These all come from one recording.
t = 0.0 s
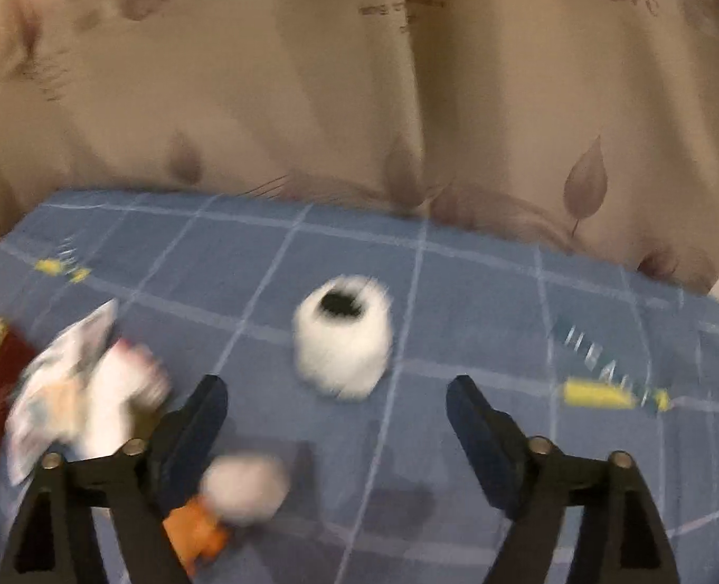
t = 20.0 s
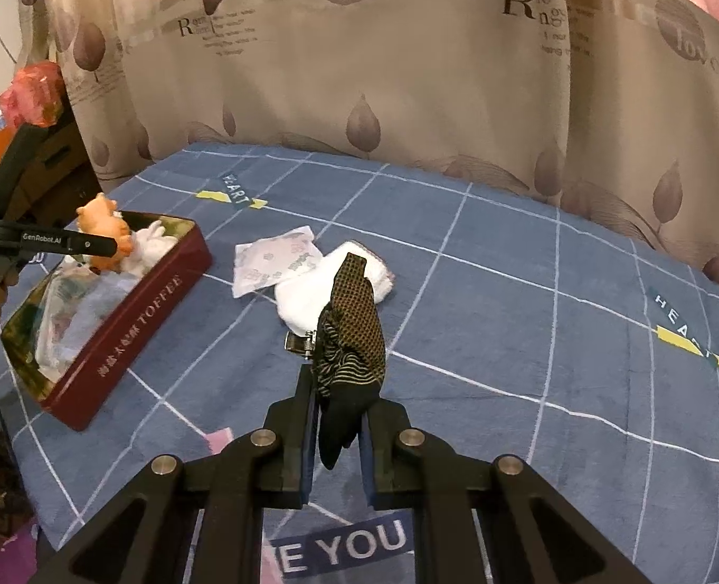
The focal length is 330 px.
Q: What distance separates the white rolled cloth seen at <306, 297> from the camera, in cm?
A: approximately 25 centimetres
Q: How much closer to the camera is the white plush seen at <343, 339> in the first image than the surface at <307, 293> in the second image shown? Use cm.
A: 6 centimetres
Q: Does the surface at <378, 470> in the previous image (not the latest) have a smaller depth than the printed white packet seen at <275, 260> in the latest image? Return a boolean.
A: true
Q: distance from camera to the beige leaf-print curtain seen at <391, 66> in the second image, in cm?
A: approximately 35 centimetres
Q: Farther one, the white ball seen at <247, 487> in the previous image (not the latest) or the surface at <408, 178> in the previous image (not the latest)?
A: the surface at <408, 178> in the previous image (not the latest)
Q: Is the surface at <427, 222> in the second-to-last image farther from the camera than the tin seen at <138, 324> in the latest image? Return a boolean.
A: true
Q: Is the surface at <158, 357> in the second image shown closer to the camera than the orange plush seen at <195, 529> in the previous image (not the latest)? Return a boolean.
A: false
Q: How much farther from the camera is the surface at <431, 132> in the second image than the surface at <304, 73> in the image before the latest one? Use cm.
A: 16 centimetres
